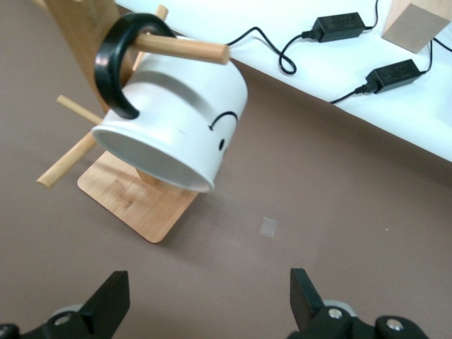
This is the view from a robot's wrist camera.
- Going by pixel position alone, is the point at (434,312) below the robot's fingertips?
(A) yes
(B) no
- A
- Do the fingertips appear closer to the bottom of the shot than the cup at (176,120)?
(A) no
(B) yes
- B
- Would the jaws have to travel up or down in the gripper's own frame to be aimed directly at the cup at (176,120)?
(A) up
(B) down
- A
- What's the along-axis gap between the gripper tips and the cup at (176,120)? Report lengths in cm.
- 1.3 cm
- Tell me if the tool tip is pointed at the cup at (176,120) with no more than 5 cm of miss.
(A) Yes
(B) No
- B
